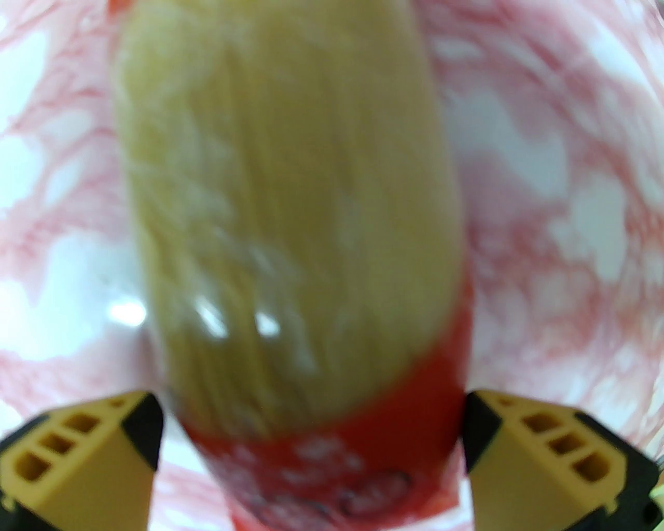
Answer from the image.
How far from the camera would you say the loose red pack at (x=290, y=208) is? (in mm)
63mm

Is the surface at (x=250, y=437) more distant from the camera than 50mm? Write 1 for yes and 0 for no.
1

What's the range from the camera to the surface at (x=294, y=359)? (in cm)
6.6cm

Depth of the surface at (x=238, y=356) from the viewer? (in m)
0.067m

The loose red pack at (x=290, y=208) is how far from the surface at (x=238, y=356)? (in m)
0.031m

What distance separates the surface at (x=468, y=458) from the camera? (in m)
0.082m

